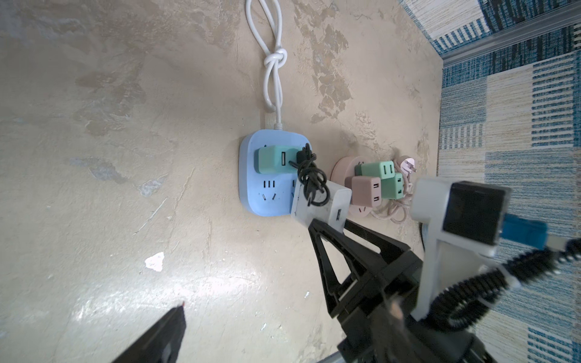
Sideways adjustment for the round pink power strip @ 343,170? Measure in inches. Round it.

Right by 4 inches

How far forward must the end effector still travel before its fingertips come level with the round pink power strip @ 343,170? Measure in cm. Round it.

~26 centimeters

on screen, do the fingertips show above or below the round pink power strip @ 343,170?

Below

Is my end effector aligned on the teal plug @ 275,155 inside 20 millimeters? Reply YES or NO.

YES

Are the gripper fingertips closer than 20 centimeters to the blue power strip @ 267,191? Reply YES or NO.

YES

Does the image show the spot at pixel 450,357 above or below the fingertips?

Below

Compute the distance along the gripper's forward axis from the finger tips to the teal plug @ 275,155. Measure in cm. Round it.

~15 centimeters

